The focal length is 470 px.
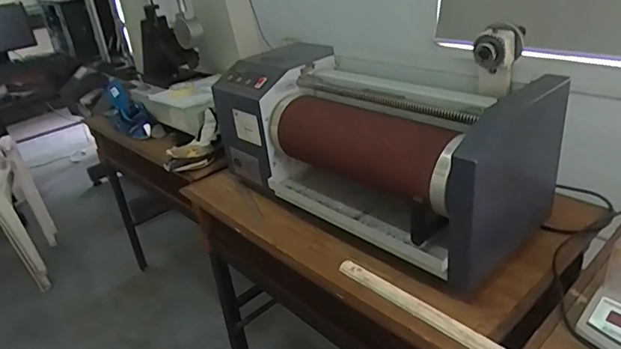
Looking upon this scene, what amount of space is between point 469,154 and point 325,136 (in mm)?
499

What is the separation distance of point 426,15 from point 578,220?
1038 millimetres

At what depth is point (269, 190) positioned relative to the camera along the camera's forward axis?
1150mm

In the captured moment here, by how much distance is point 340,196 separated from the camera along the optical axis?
4.086 feet

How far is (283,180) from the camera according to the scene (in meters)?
1.162

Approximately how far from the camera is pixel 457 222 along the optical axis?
75.8cm

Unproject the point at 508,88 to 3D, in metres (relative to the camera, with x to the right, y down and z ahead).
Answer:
(0.354, -0.153, 0.849)

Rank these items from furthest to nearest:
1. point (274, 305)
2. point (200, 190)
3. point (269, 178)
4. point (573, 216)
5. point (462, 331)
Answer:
point (274, 305) > point (200, 190) > point (269, 178) > point (573, 216) > point (462, 331)

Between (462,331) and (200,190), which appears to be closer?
(462,331)

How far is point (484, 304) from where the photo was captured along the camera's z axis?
80.9cm

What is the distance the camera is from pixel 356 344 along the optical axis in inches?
66.95

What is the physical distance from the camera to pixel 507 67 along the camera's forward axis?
82.7 centimetres

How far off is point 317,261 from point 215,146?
20.94 inches

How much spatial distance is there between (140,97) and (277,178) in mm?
976

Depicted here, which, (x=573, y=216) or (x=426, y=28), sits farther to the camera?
(x=426, y=28)

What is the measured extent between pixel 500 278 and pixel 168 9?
171.5 centimetres

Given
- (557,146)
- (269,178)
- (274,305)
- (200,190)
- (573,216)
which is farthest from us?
(274,305)

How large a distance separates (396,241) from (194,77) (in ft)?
3.733

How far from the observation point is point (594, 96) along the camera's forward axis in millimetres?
1375

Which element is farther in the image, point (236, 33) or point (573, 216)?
point (236, 33)

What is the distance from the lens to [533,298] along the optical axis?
820 mm

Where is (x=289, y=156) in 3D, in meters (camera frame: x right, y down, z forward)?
(-0.052, -0.044, 1.151)

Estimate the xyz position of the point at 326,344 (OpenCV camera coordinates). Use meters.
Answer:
(0.058, 0.609, 1.698)
